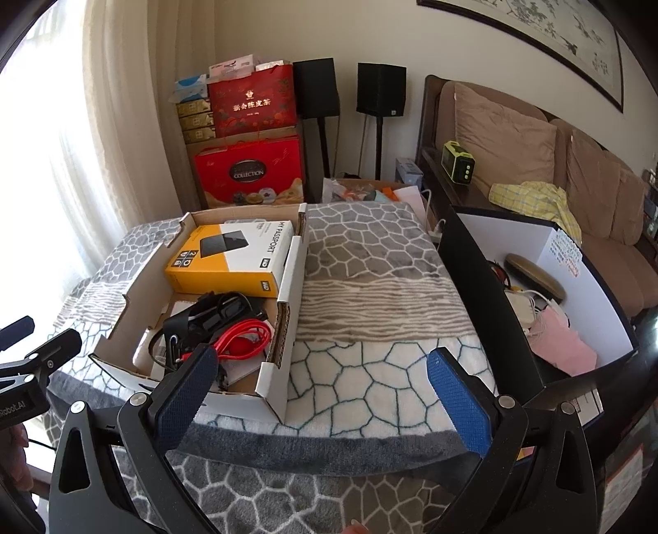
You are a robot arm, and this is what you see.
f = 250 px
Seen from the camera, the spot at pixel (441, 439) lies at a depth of 6 inches.
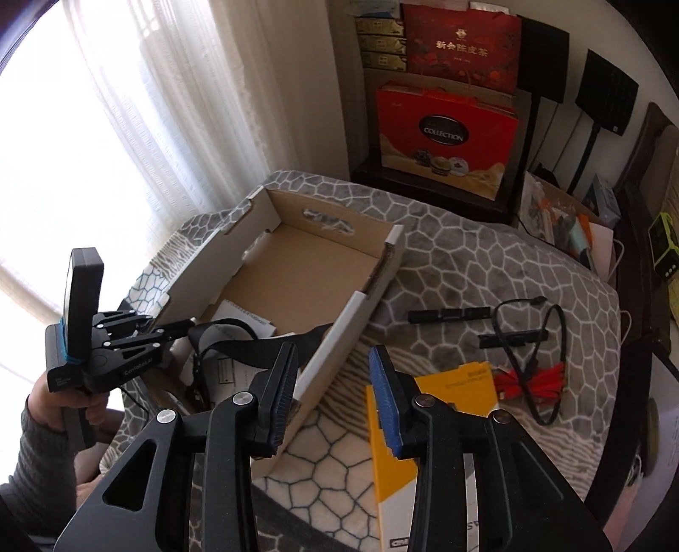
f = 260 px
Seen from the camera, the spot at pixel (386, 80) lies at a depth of 20 inches.
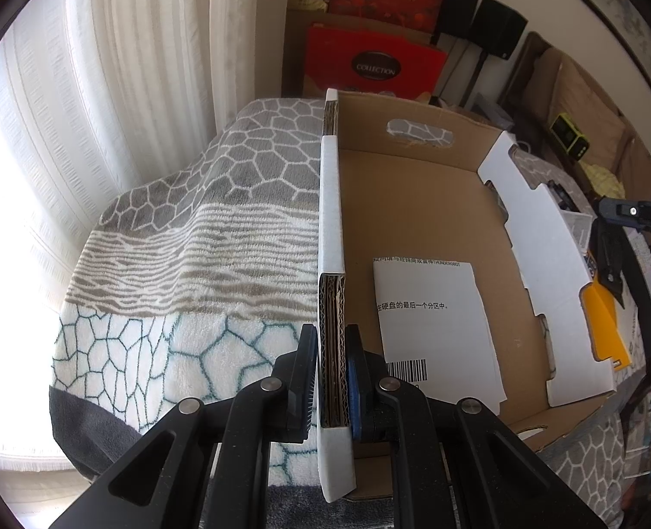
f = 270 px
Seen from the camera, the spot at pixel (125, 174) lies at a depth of 11 inches.
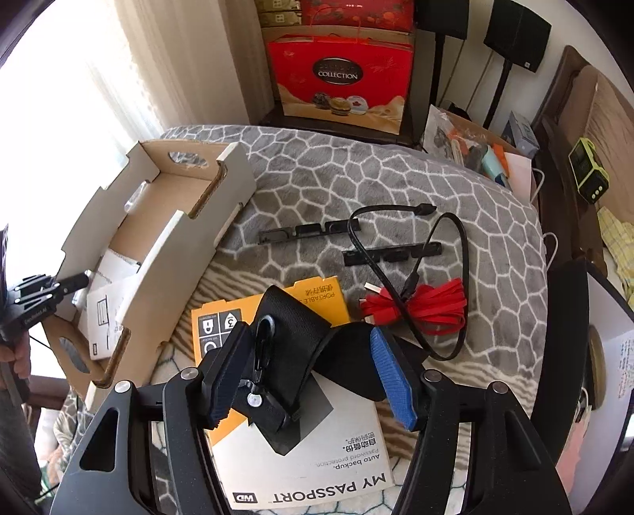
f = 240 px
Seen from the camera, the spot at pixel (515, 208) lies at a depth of 8 inches.
